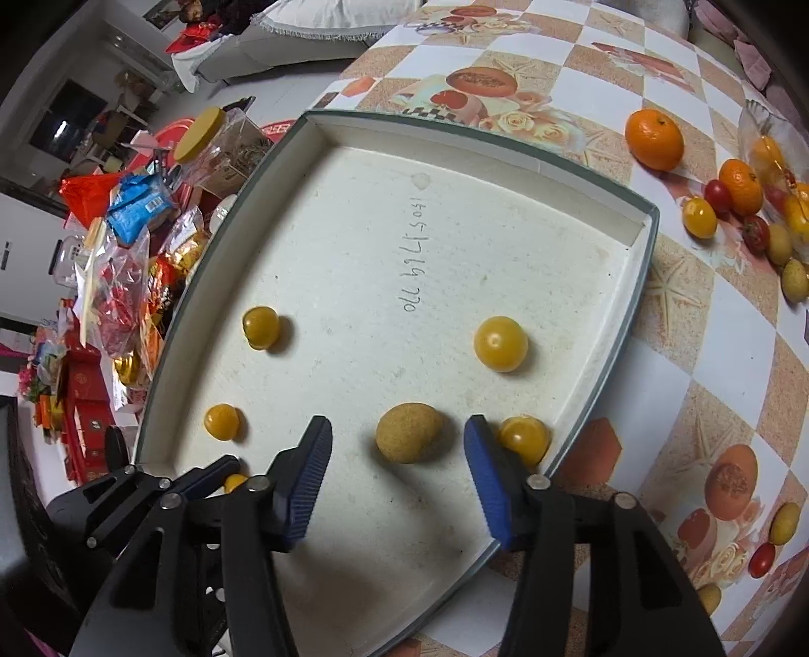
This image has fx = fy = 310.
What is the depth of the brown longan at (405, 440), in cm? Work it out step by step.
Physical size: about 2.6 cm
Endpoints: (395, 463), (422, 403)
Size in the image = sqrt((422 - 395)^2 + (463 - 403)^2) = 66 px
Distance = focal length * physical size / size in the image = 310 * 2.6 / 66 = 12.2 cm
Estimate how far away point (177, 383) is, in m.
0.178
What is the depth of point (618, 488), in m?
0.102
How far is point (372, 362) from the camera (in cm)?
14.4
